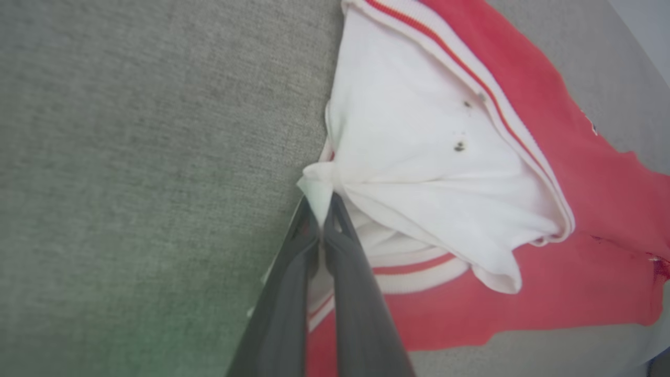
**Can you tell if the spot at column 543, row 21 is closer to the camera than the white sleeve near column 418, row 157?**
no

